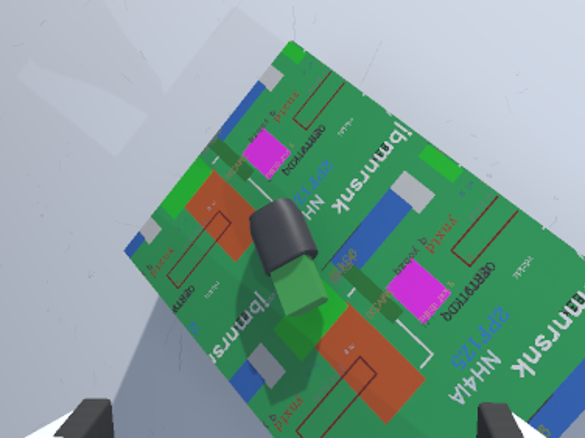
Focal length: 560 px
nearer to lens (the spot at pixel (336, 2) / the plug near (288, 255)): plug near (288, 255)
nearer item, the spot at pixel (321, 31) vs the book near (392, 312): book near (392, 312)
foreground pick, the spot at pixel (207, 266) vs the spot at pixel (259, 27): spot at pixel (207, 266)
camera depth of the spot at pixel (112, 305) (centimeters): 29.1
